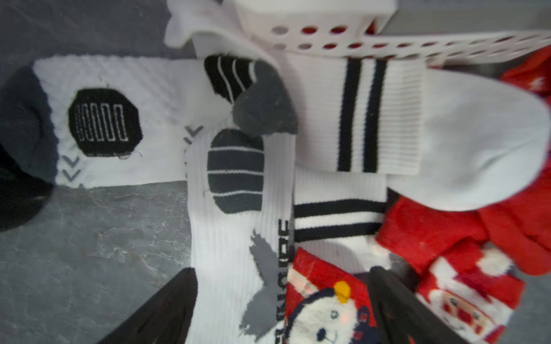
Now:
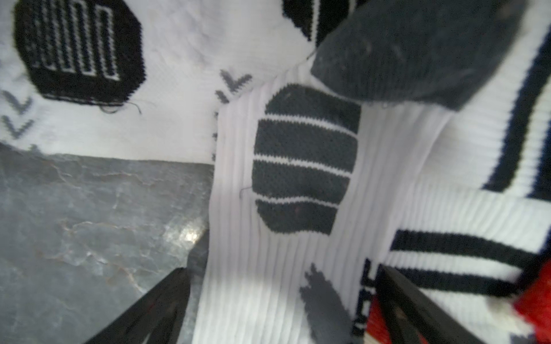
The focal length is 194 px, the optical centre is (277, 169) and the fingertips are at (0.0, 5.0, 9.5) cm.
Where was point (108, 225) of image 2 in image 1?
[126, 228]
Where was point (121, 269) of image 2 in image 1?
[137, 256]
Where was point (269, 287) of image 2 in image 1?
[231, 250]
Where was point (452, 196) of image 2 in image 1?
[329, 178]
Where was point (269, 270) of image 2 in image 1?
[228, 239]
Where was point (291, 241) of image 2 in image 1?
[237, 218]
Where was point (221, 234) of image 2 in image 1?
[197, 221]
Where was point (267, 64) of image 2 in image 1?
[211, 118]
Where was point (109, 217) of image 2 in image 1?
[127, 223]
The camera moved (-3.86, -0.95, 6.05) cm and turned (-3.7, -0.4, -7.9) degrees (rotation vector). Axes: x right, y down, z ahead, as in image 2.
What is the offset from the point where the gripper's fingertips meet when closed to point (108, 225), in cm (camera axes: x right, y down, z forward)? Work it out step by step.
Same point in image 1: (126, 228)
Lens distortion: small, but non-square pixels can throw off triangulation
Depth ~ 9.9 cm
Right of the camera ~ -8.7 cm
Down from the camera ~ 2.7 cm
From the fingertips = (right, down, depth) - fingertips = (-8.7, 2.7, 9.9) - (0.0, 5.0, 9.5) = (-8.7, -2.3, 0.4) cm
Between the fingers? no
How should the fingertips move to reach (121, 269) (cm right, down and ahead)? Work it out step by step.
Same point in image 1: (137, 256)
Lens distortion: small
Corrected for the turn = (137, 256) rotated by (3.7, 0.4, 7.9) degrees = (133, 222)
Parallax in y = 222 - 269 = -47 px
Pixels from centre = 222 - 169 = 53 px
Depth = (focal length * move down - pixels from centre * move ahead) / parallax = (194 * (-0.95) - 53 * 6.05) / (-47) = (-184.3 - 320.65) / (-47) = -504.95 / (-47) = 10.7 cm
Right of the camera ~ -8.6 cm
Down from the camera ~ 5.2 cm
From the fingertips = (right, down, depth) - fingertips = (-8.6, 5.2, 10.7) - (0.0, 5.0, 9.5) = (-8.6, 0.2, 1.2) cm
Between the fingers? no
